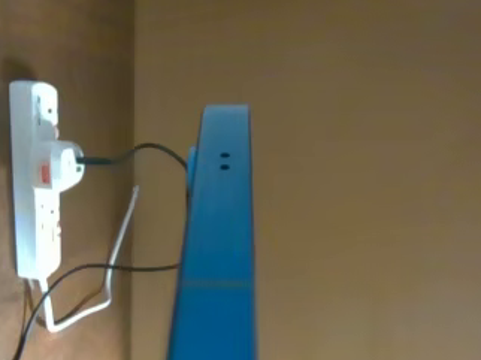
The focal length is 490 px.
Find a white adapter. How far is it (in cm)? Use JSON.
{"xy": [45, 168], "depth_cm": 47.5}
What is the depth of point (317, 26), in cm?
79.0
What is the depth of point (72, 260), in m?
0.664
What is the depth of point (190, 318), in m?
0.086
